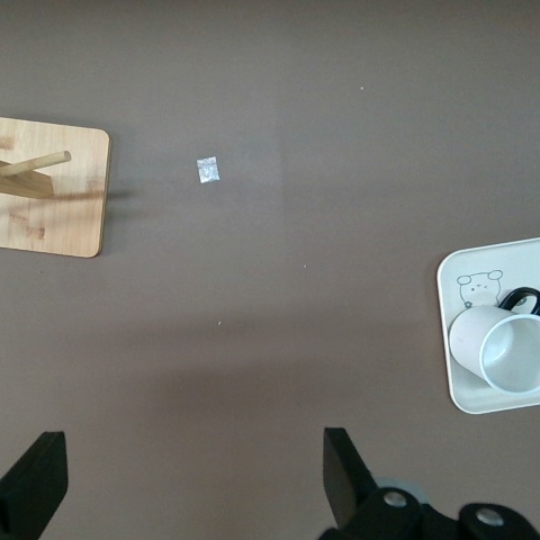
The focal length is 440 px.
The forward distance from the fingertips along the approach axis to the small pale scrap at (x=207, y=168) is 40 cm.
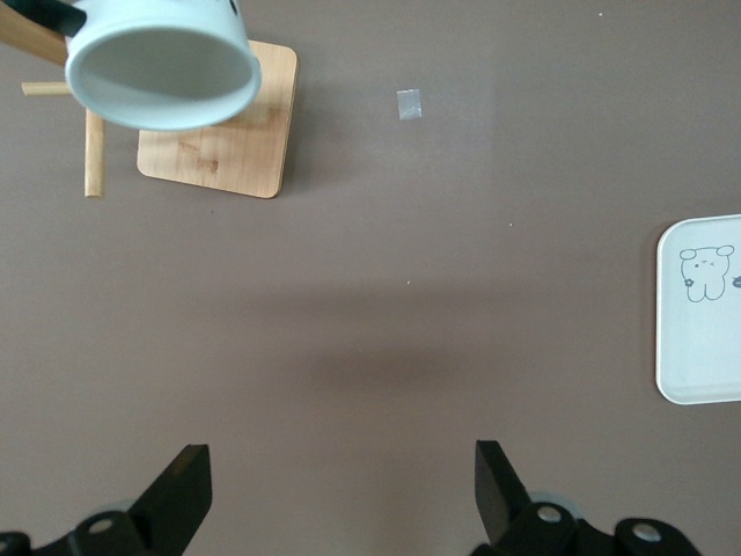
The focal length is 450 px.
The forward distance from the fingertips along the approach axis to the cup at (x=163, y=64) is 11 cm.
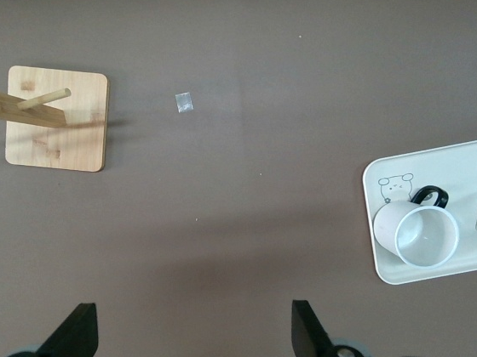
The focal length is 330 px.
The forward distance from the fingertips along the approach axis to the small scrap at (x=184, y=102) is 39 cm.
